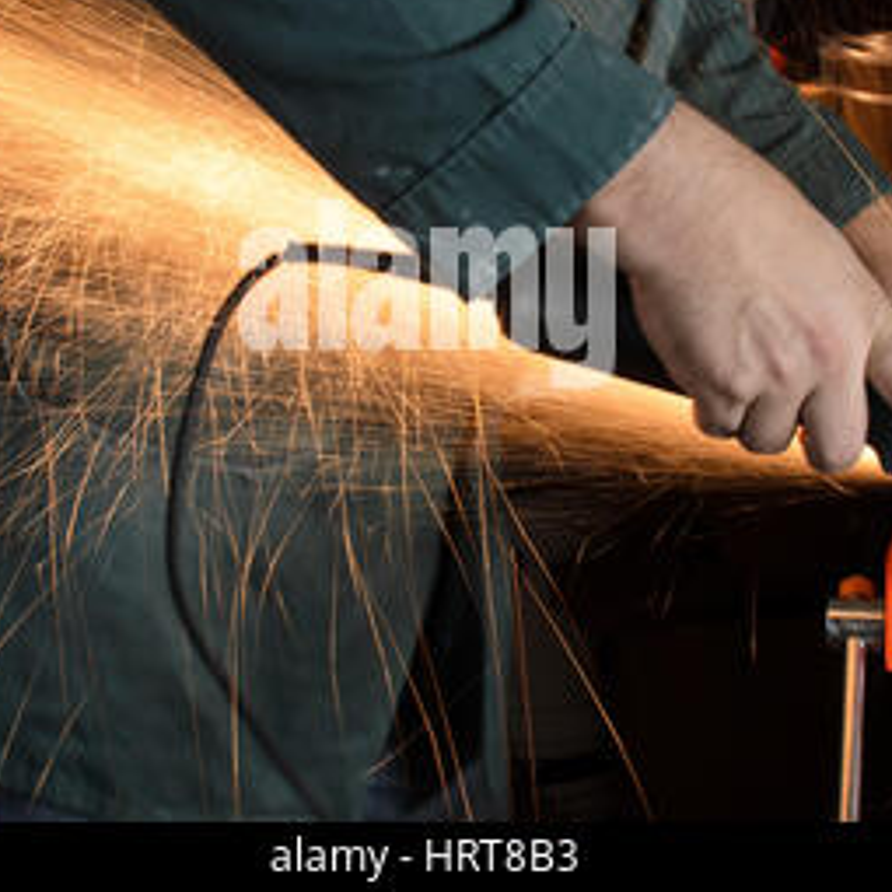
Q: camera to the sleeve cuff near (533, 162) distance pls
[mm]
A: I'd say 938 millimetres.
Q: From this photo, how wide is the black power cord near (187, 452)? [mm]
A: I'd put it at 8 millimetres.
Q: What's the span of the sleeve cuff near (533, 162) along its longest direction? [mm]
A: 126 millimetres.
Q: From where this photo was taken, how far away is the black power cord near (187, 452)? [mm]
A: 1188 millimetres from the camera.
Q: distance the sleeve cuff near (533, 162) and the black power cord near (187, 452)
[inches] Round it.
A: 13 inches
